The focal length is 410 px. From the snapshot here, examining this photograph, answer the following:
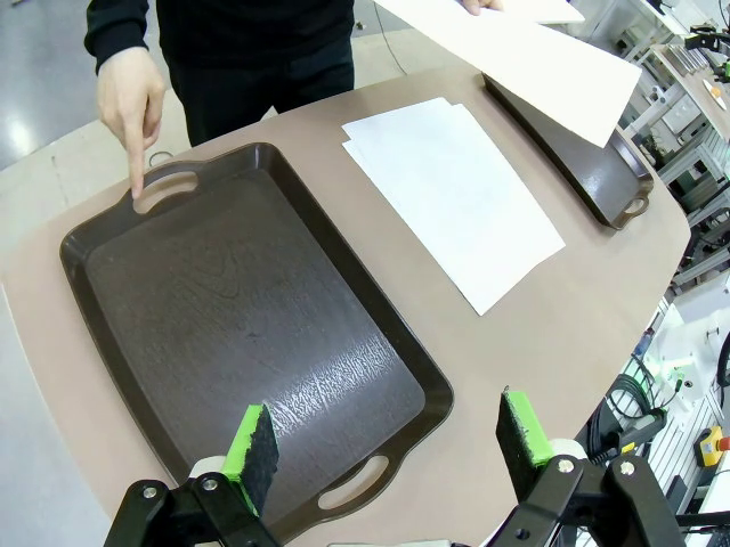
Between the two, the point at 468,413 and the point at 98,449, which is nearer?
the point at 98,449

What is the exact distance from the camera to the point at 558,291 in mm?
559

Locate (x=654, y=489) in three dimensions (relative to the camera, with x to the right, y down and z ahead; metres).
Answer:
(0.071, 0.052, 0.073)

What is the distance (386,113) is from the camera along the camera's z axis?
594 mm

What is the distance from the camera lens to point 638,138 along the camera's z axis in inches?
74.93

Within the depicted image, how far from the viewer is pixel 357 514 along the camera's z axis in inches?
14.76

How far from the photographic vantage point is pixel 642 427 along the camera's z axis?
2.091ft

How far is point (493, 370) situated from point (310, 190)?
0.317 meters

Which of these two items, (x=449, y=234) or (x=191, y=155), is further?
(x=449, y=234)

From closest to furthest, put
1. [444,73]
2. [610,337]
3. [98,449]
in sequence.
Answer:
[98,449] < [610,337] < [444,73]

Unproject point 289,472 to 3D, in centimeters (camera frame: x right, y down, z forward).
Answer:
(-7.3, 19.0, 36.7)

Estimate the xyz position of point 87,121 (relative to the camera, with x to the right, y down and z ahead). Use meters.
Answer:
(-1.195, -0.676, 1.411)

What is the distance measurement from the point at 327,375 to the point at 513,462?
0.321 metres

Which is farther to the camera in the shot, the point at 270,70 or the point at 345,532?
the point at 270,70

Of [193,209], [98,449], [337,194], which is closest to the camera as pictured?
[98,449]

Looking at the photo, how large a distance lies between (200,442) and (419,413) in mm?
230

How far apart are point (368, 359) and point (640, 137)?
2345 millimetres

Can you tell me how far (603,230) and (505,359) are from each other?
349 millimetres

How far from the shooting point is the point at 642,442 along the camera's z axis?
635mm

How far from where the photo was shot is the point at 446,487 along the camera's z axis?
41.0cm

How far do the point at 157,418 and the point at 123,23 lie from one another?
1.417 ft

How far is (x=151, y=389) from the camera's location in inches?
14.17

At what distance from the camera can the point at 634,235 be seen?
26.67 inches
